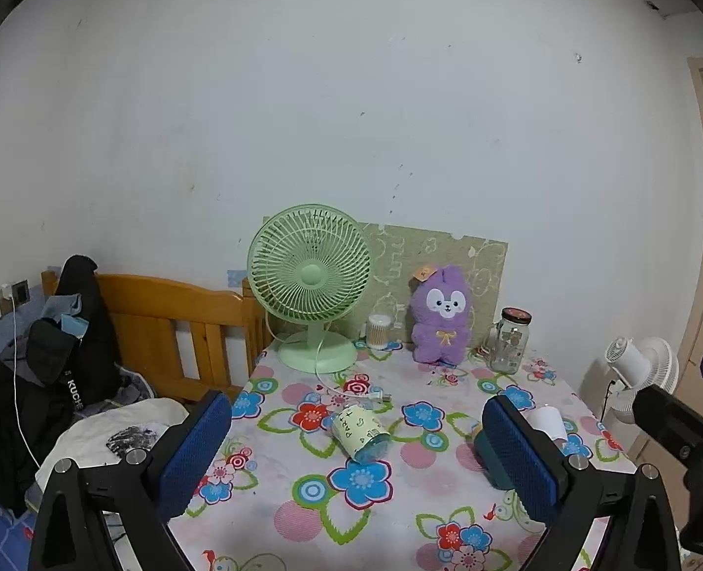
<question>Work out which of pixel <389, 253> and the white cup at <547, 421> is closer to the camera. Reply in plain English.</question>
<answer>The nearer one is the white cup at <547, 421>.</answer>
<question>depth from camera for the pale yellow printed cup at <360, 435>
Measure in cm. Reply in plain English.</question>
<answer>Depth: 35.0 centimeters.</answer>
<question>Checking: how far is pixel <152, 132> from my camera right now in cm? Reply in plain English.</question>
<answer>I'd say 61.6 centimeters.</answer>
<question>Taking pixel <337, 363> as the closer one, how much farther is pixel <416, 286> in cm? Reply in plain English.</question>
<answer>Pixel <416, 286> sits 10.8 centimeters further back.</answer>
<question>Please tell me the depth of pixel <344, 330> as seen from the camera. Measure in cm. Reply in plain English.</question>
<answer>It's about 75.0 centimeters away.</answer>
<question>In this image, is pixel <484, 265> over 100 centimeters away from the camera?</question>
<answer>no</answer>
<question>Tell me how far into the scene pixel <379, 542> sits, measured from the camera. Measure in cm. Reply in plain English.</question>
<answer>Maybe 24.2 centimeters.</answer>
<question>What's the straight distance from the white cup at <547, 421> over to the pale yellow printed cup at <360, 435> in cm? Reply in plain English.</question>
<answer>Roughly 28.9 centimeters.</answer>
